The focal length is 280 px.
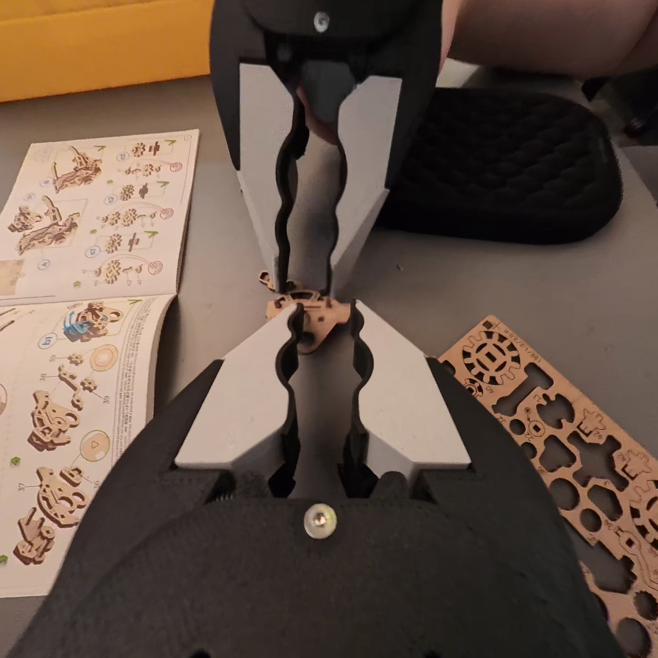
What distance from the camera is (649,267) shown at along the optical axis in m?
0.174

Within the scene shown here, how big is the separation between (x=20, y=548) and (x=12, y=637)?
3.4 centimetres

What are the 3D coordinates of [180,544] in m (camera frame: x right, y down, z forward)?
(-0.026, 0.037, 0.047)

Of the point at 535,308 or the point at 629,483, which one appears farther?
the point at 535,308

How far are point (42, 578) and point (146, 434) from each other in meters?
0.136

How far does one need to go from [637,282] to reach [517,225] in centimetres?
8.1

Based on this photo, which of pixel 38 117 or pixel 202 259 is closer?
pixel 202 259

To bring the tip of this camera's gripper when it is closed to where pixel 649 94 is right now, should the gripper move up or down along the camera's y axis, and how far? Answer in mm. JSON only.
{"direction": "up", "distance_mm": 963}

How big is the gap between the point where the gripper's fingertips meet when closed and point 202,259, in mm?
99

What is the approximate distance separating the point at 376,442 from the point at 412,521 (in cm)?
2.0

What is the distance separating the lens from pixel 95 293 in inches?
7.03

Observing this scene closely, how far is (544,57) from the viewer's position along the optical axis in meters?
0.221

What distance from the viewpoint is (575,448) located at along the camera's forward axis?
5.39 inches

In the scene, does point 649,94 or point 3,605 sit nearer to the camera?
point 3,605

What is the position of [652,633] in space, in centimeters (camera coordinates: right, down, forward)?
(13.2, 12.4, 11.2)

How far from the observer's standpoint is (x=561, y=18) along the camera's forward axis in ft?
0.649

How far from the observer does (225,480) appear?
0.063 metres

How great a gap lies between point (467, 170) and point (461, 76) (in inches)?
5.46

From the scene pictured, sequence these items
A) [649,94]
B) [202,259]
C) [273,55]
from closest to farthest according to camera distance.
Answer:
[273,55]
[202,259]
[649,94]

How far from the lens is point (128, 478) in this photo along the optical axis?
0.200 feet

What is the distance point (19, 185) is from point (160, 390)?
0.707 ft

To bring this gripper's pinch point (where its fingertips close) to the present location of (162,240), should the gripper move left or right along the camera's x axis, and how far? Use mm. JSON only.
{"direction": "left", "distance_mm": 114}

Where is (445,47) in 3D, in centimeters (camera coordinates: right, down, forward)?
(6.0, -14.4, 14.2)

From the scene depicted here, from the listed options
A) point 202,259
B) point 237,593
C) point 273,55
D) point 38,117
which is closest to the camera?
point 237,593

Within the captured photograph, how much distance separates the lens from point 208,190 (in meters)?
0.209

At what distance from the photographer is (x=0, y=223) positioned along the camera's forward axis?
0.665 feet

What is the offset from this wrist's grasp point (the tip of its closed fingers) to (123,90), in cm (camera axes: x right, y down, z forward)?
(-18.8, -20.4, 10.1)
